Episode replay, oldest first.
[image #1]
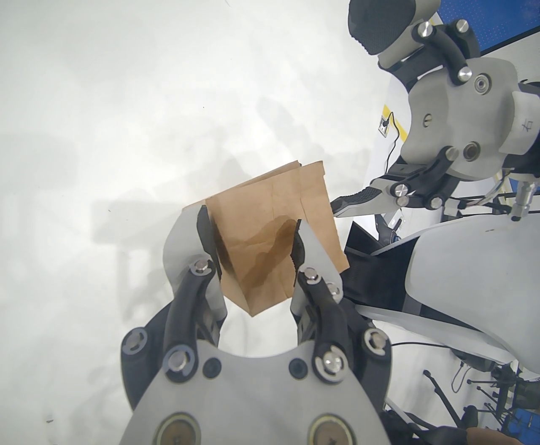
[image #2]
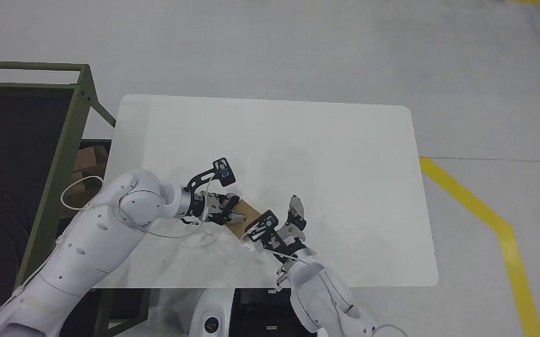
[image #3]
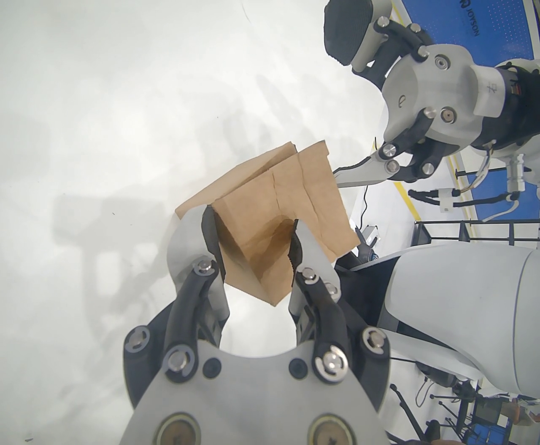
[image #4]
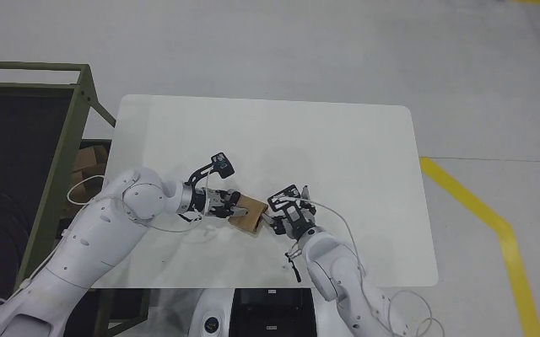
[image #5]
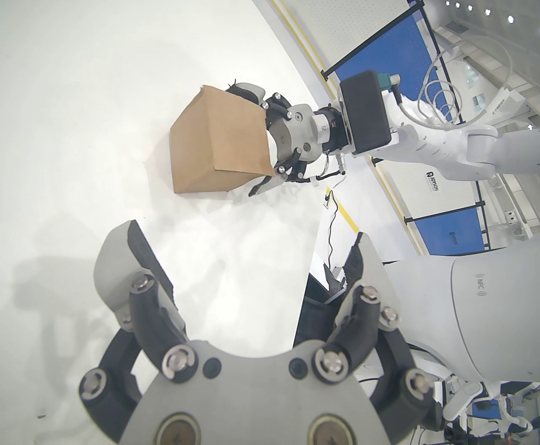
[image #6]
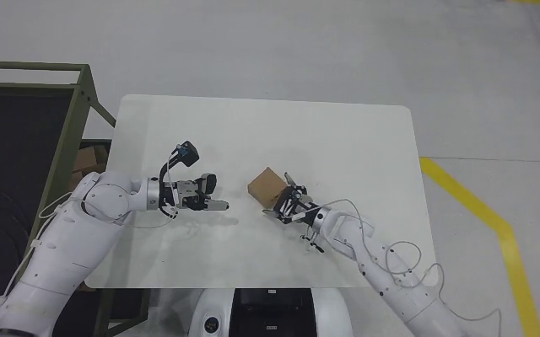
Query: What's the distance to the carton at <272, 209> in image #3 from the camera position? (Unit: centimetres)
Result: 12.8
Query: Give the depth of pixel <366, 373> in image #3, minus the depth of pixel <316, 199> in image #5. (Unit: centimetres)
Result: -40.7
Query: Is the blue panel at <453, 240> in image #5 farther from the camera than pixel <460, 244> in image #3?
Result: yes
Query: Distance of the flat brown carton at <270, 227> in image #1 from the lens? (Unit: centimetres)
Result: 12.6
